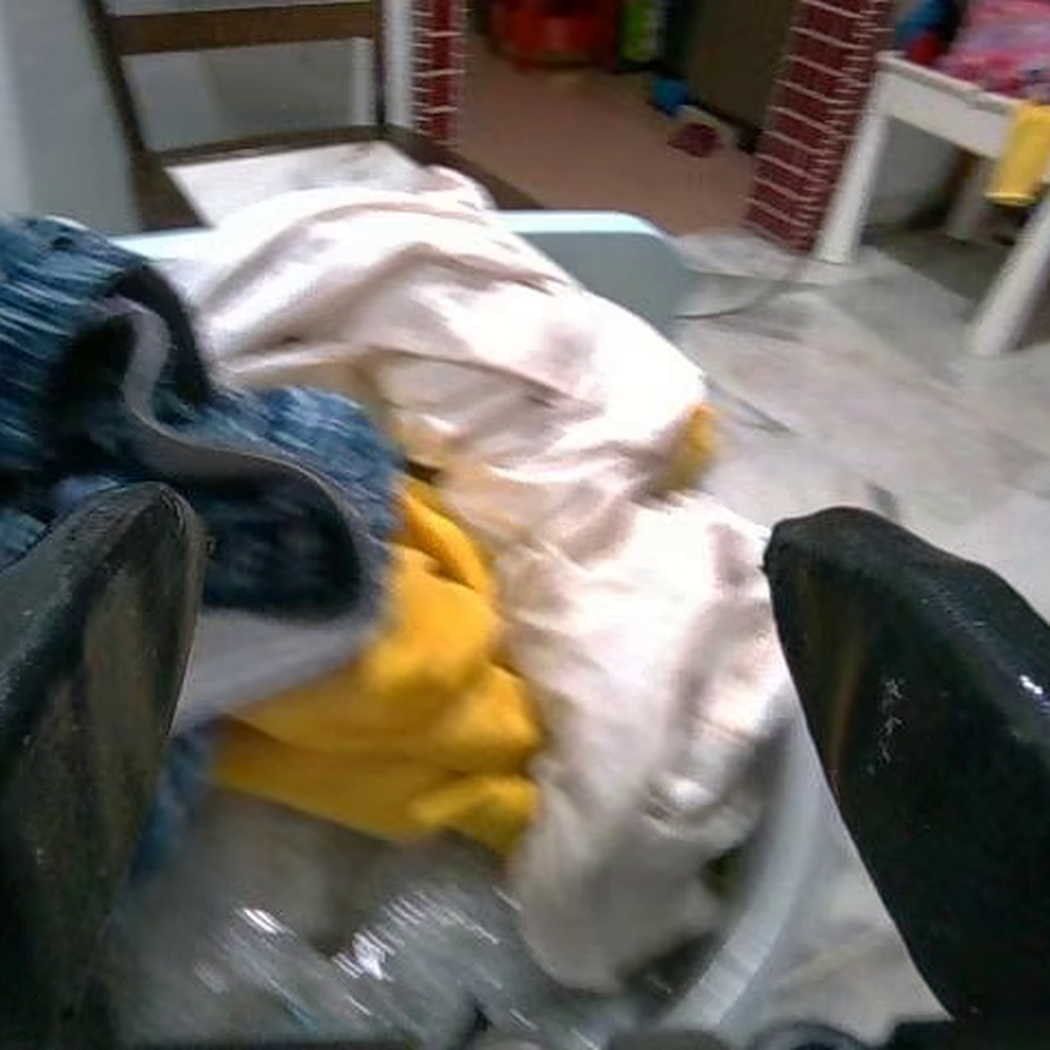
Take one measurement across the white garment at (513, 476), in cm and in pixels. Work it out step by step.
Real size ≈ 29.1 cm
Opposite edges: (358, 192), (719, 854)
Size in pixels = √((719 − 358)² + (854 − 192)²) = 754 px
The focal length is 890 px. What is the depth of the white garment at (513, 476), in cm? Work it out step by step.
Distance = focal length × real size / size in pixels = 890 × 29.1 / 754 = 34.3 cm
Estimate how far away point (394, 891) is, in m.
0.256
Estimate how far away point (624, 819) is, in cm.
26.4
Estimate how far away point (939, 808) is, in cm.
7.0
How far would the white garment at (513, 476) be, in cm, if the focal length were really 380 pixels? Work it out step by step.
Distance = focal length × real size / size in pixels = 380 × 29.1 / 754 = 14.7 cm
